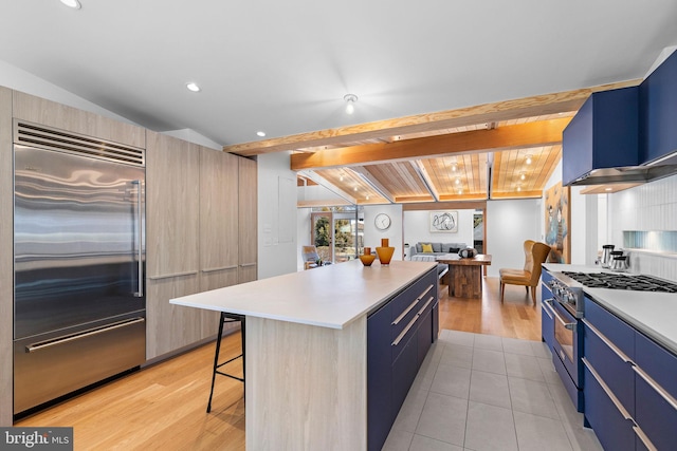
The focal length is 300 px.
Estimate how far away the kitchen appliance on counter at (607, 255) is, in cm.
270.2
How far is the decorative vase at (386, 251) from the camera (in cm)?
309.8
